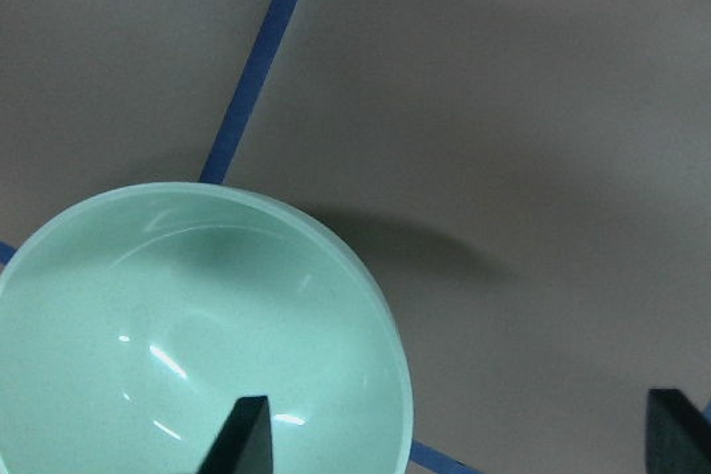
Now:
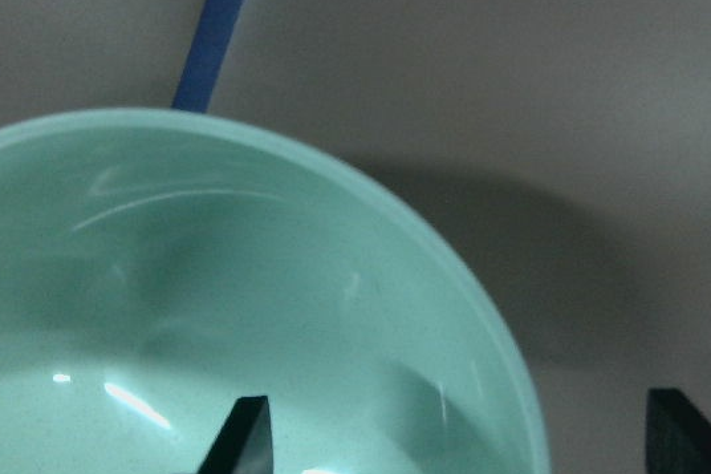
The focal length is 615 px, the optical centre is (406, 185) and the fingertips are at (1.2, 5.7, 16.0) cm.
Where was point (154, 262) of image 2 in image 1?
[185, 270]
